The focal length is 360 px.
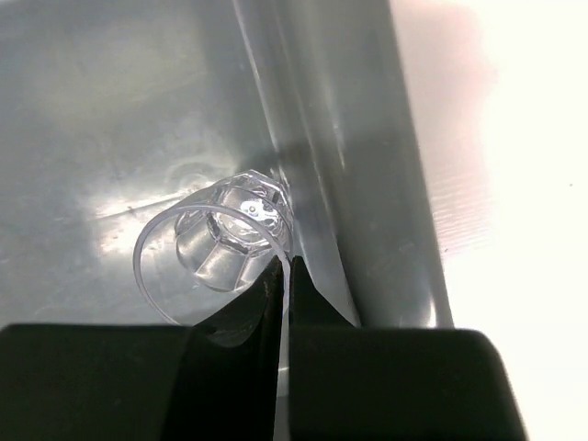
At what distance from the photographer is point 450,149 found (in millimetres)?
239

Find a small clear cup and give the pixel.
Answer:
[221, 241]

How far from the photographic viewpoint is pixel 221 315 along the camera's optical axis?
0.288 ft

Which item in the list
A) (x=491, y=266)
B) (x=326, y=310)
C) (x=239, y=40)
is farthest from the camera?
(x=491, y=266)

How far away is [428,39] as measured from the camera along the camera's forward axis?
22.4cm

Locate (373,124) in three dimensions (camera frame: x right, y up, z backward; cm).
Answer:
(4.6, 6.0, -23.2)

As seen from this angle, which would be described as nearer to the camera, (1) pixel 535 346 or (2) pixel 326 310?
(2) pixel 326 310

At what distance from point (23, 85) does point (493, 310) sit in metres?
0.36

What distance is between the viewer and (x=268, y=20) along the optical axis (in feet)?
0.71

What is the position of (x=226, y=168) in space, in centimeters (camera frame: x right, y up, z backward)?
(-5.0, 3.2, -23.7)

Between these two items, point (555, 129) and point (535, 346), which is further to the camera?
point (535, 346)

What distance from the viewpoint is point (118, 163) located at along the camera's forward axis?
23.8cm

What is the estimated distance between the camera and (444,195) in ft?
0.81

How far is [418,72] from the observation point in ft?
0.75

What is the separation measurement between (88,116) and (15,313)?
0.16 meters

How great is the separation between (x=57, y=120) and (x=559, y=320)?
37.9cm

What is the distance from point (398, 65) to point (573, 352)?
25.0 centimetres

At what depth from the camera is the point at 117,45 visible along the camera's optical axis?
0.728ft
